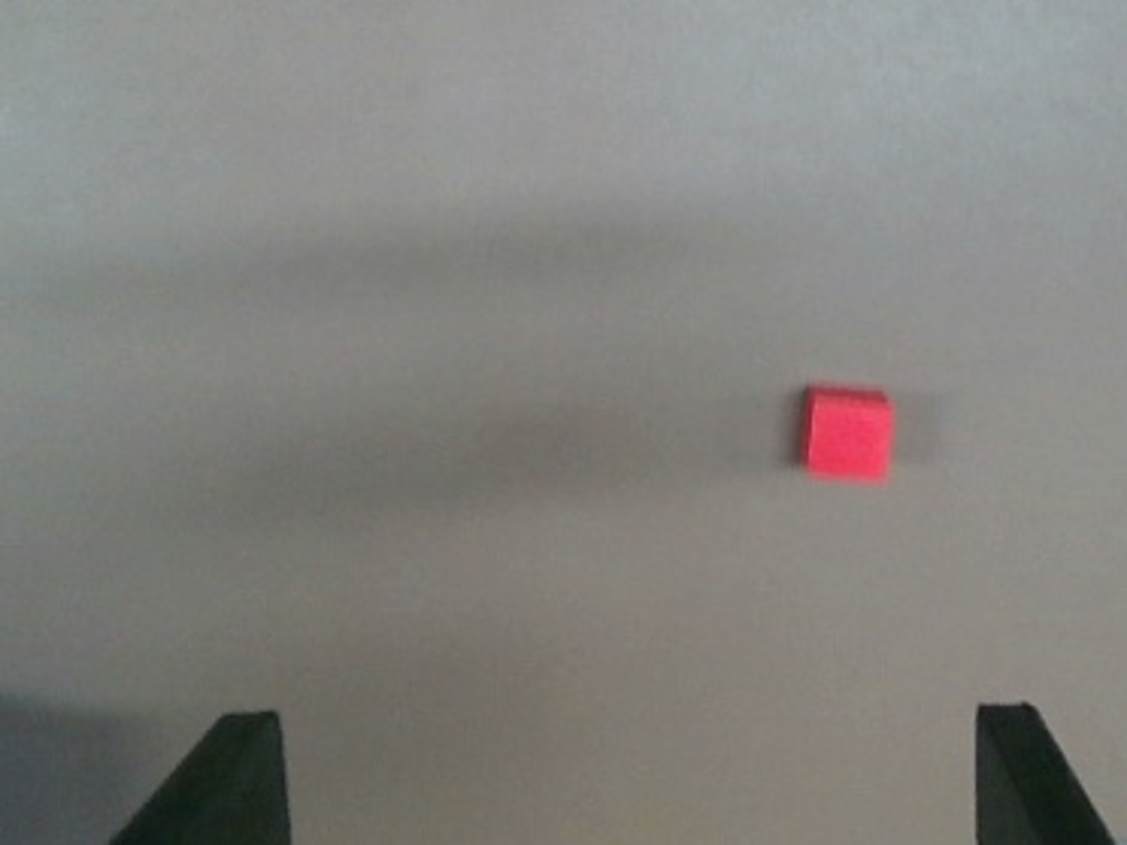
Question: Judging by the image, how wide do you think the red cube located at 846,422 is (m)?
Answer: Approx. 0.039m.

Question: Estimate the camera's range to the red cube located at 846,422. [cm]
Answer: Approx. 52.8cm.

